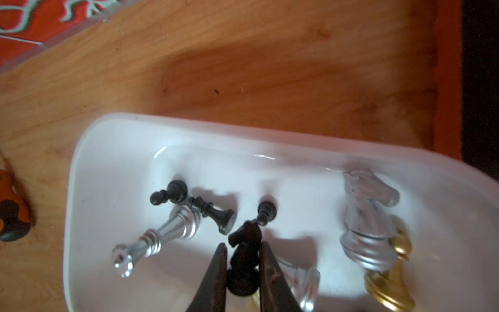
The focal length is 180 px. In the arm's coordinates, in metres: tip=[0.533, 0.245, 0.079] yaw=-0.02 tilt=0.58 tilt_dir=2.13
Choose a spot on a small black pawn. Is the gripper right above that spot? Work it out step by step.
Small black pawn: at (175, 192)
Going straight down, the gripper lands at: (245, 252)
Gap right in the image: about -0.083 m
Gap up in the image: about 0.016 m
Image right, in the arm's axes = (cos(yaw), sin(yaw)) = (cos(-0.02), sin(-0.02)) = (1.000, -0.020)
Image up, in the arm's axes = (-sin(yaw), cos(yaw)) = (0.020, 1.000)
Move = gap right * image right + gap up * image up = -0.083 * (1.000, -0.020) + 0.016 * (0.020, 1.000) = (-0.083, 0.018) m
Target = tip + move = (0.533, 0.245) + (-0.083, 0.018) = (0.450, 0.263) m
Distance to move = sqrt((-0.083)^2 + 0.018^2) = 0.085 m
Lined up (within 0.02 m)? 0.085 >= 0.02, so no
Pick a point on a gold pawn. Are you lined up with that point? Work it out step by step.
Gold pawn: at (385, 286)
Going straight down, the gripper lands at: (245, 252)
Gap right in the image: about 0.078 m
Gap up in the image: about -0.024 m
Image right, in the arm's axes = (cos(yaw), sin(yaw)) = (cos(-0.02), sin(-0.02)) = (1.000, -0.020)
Image up, in the arm's axes = (-sin(yaw), cos(yaw)) = (0.020, 1.000)
Move = gap right * image right + gap up * image up = 0.078 * (1.000, -0.020) + (-0.024) * (0.020, 1.000) = (0.078, -0.026) m
Target = tip + move = (0.533, 0.245) + (0.078, -0.026) = (0.611, 0.219) m
Distance to move = sqrt(0.078^2 + (-0.026)^2) = 0.082 m
Lined up (within 0.02 m)? 0.082 >= 0.02, so no
